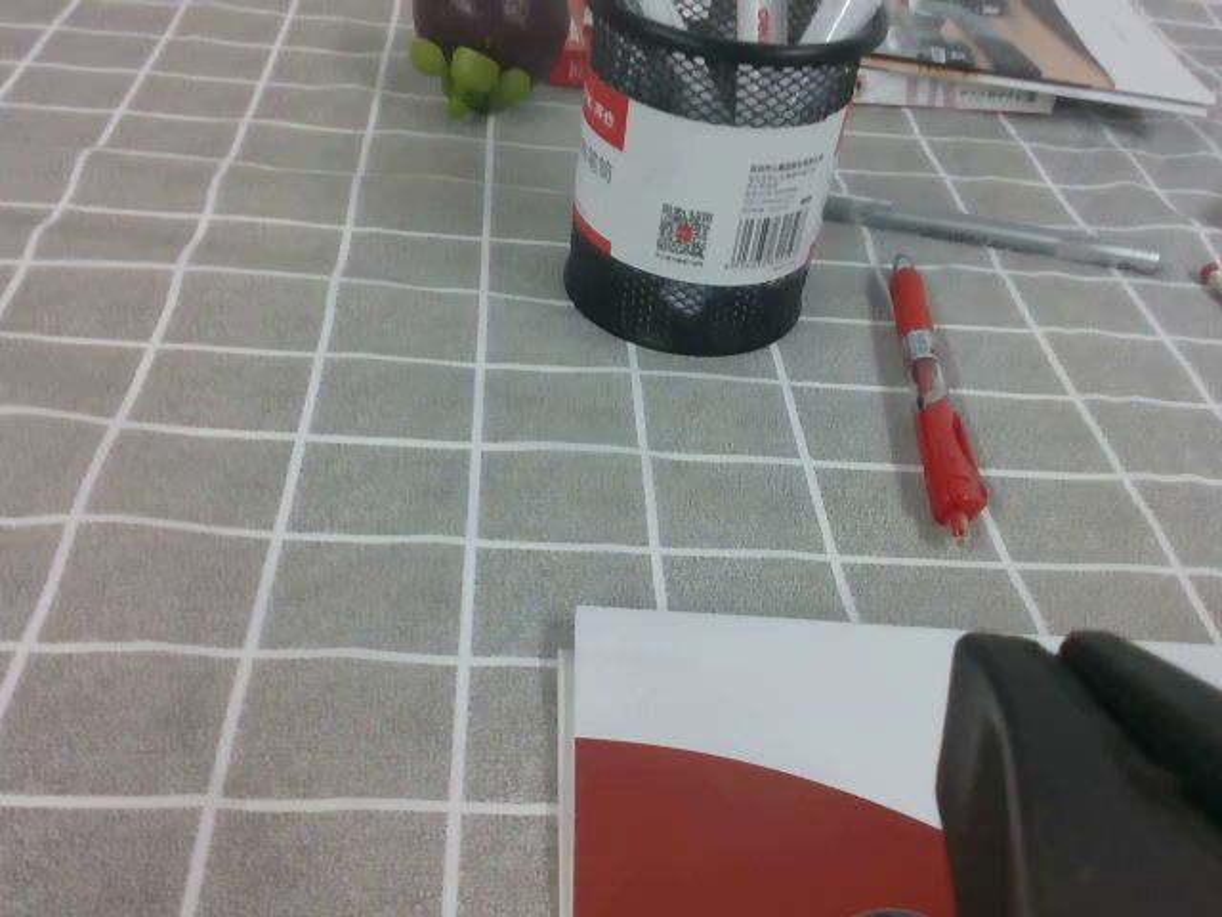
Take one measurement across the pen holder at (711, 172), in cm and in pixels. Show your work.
True size ≈ 7.7 cm
Edge pixels: (578, 159), (829, 182)
Size in the image = sqrt((829 - 578)^2 + (182 - 159)^2) = 252 px
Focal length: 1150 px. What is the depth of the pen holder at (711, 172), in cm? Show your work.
Distance from the camera = focal length * true size / size in the image = 1150 * 7.7 / 252 = 35.1 cm
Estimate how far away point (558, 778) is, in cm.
24.9
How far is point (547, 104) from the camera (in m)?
0.508
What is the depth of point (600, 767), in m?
0.248
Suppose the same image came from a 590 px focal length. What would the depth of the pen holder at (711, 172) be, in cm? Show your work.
Distance from the camera = focal length * true size / size in the image = 590 * 7.7 / 252 = 18.0 cm
